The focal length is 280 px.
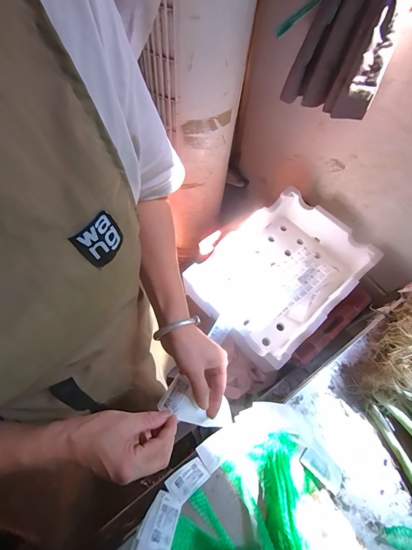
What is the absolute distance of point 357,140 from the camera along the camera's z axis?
935 millimetres

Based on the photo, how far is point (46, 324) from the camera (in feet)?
0.717

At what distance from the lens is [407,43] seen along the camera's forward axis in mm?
709

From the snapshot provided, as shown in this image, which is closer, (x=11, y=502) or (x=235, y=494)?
(x=235, y=494)

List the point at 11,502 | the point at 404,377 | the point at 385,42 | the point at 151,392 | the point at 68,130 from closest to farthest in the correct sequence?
the point at 68,130 → the point at 404,377 → the point at 151,392 → the point at 385,42 → the point at 11,502

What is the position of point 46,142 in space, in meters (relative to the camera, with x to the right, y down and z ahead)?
(-0.103, -0.086, 0.179)

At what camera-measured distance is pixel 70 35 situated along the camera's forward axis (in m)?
0.173

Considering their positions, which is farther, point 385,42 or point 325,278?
point 325,278

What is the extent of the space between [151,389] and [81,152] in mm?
429

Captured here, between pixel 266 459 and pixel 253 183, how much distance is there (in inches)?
51.59

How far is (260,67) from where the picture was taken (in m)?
1.042

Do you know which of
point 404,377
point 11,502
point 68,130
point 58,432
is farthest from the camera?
point 11,502

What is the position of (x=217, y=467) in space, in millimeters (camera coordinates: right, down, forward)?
(17, 284, 410)

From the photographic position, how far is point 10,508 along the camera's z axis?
99.5 centimetres

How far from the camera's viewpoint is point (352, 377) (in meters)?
0.479

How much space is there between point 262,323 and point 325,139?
0.720m

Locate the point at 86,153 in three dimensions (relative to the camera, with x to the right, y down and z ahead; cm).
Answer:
(-8.6, -8.7, 19.9)

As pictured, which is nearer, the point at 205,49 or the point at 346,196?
the point at 205,49

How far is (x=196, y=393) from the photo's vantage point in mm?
340

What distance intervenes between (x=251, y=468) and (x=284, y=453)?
0.053 m

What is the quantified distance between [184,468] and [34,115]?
470 mm

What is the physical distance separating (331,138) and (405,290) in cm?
70.1

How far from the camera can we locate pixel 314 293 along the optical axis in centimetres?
107.7
